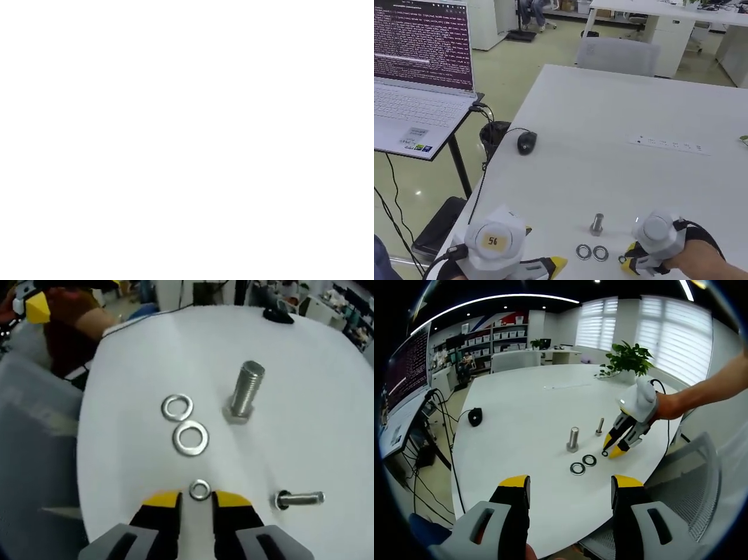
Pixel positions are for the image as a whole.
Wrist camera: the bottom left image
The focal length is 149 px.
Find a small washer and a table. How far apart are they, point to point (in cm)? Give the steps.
Small washer: pixel (201, 490), depth ≈ 12.4 cm
Table: pixel (298, 354), depth ≈ 21.0 cm
Offset across the image ≈ 28.3 cm
Depth offset = 21.0 - 12.4 = 8.6 cm
Distance = sqrt(offset across the image^2 + depth offset^2) = sqrt(28.3^2 + 8.6^2) = 29.6 cm
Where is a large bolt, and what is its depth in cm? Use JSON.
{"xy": [244, 392], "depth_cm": 11.4}
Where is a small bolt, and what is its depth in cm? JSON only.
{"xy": [298, 499], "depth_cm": 7.9}
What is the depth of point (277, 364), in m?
0.193
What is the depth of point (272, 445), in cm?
13.9
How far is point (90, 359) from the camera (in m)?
0.424
